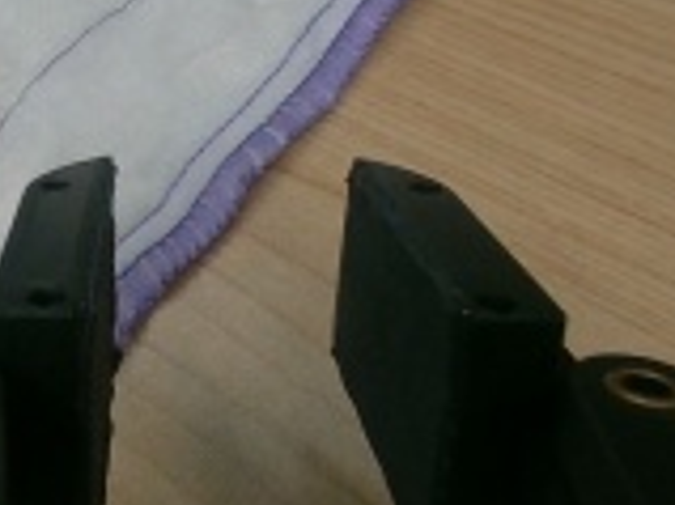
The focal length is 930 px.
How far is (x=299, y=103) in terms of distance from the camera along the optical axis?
16.2cm

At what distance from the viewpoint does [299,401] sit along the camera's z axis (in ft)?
0.44

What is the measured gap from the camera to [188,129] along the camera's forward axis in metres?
0.16

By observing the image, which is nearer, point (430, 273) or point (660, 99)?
point (430, 273)

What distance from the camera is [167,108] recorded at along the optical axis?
0.522 ft

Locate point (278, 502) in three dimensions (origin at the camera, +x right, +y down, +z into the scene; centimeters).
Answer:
(-0.9, 3.3, 12.6)

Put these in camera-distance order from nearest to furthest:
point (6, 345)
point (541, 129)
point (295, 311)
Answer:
point (6, 345)
point (295, 311)
point (541, 129)

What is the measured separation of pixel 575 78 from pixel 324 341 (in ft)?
0.23

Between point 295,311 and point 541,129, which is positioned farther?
point 541,129

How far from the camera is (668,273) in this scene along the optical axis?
15.2 centimetres

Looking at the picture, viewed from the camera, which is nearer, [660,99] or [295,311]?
[295,311]

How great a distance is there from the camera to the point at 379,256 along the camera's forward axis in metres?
0.09

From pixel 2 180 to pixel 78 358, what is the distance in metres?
0.09

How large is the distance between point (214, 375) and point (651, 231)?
0.235 feet

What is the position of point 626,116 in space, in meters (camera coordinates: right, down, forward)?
(0.047, -0.023, 0.168)

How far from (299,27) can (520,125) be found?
4.3 cm

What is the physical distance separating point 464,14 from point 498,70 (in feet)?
0.05

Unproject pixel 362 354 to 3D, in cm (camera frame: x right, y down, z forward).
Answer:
(0.2, 1.0, 9.1)

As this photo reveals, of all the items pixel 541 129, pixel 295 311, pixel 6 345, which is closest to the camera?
pixel 6 345

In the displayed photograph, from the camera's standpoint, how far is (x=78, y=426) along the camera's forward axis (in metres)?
0.07

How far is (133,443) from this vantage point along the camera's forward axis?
128mm

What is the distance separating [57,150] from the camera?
15.2cm

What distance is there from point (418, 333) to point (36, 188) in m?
0.04
